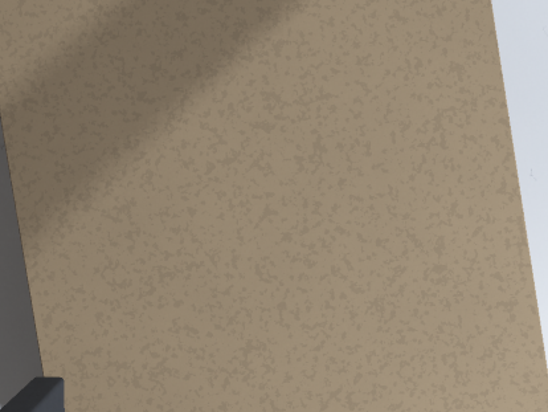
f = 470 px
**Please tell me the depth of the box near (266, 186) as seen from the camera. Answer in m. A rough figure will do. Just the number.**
0.20

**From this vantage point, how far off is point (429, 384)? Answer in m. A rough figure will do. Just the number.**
0.21

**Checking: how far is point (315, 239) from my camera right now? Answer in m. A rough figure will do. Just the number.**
0.21

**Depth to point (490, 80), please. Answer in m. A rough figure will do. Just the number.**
0.21

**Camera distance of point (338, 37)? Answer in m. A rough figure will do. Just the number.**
0.20

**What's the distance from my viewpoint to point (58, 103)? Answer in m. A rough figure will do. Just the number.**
0.20

